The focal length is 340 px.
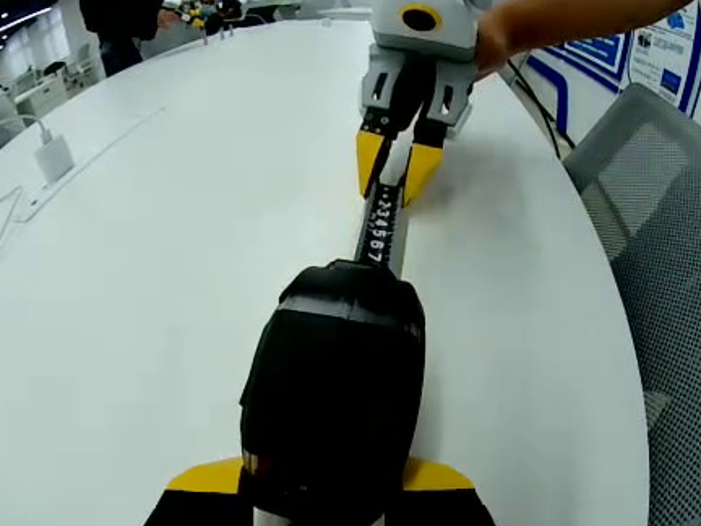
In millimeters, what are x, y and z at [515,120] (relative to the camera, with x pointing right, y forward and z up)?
(245, 440, 217)

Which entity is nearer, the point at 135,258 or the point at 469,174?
the point at 135,258

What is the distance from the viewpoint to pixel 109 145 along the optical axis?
366mm

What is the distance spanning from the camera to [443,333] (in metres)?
0.179

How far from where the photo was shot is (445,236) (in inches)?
9.29

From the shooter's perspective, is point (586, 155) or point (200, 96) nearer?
point (586, 155)

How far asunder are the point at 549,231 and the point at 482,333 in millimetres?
135

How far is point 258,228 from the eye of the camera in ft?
0.768

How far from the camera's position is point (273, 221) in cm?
23.9

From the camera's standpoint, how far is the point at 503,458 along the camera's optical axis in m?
0.130

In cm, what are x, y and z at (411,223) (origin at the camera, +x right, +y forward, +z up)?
(4.4, 24.4, 2.9)

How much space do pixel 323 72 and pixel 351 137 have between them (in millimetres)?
303

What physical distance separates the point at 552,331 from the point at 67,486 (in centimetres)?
28.9

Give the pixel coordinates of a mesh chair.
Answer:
(696,315)

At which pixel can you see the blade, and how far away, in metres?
(380, 224), 0.226 metres

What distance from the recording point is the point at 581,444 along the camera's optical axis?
13.2cm

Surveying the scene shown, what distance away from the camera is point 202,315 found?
7.09 inches

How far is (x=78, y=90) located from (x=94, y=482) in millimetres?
5276

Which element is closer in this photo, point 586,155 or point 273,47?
point 586,155
